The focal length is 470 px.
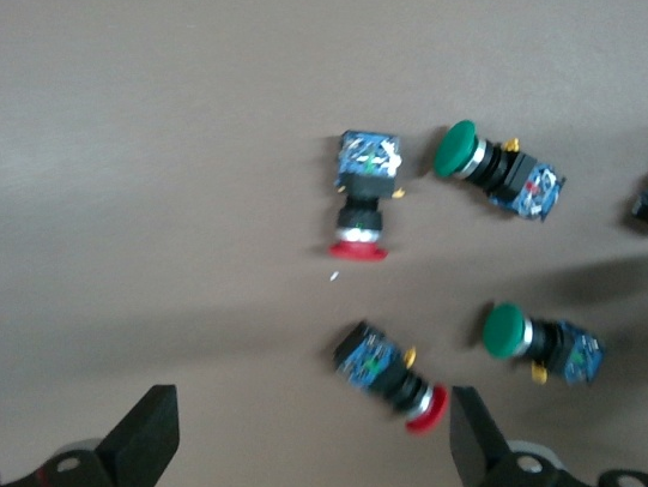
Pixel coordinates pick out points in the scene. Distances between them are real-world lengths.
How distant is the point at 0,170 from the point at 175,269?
0.12 m

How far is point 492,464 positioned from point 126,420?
0.315 feet

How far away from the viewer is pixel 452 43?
296mm

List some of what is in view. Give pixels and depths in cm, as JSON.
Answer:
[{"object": "red-capped button", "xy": [392, 374], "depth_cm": 30.2}]

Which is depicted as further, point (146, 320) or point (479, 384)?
point (479, 384)

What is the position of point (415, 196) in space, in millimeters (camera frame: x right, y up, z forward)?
(62, 32, 313)

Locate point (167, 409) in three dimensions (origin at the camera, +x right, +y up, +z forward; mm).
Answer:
(-48, -51, 145)

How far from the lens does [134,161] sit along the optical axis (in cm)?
29.5

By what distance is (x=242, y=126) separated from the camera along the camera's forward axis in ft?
0.97

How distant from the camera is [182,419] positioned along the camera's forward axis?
1.079 feet

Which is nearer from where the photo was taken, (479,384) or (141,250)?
(141,250)

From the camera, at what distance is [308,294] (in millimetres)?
320

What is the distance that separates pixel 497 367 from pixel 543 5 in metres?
0.25

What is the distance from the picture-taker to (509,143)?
0.977 ft

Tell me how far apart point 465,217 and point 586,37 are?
0.14m

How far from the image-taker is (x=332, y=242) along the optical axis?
314 mm

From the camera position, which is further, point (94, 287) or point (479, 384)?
point (479, 384)

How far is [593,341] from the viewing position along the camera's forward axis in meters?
0.32
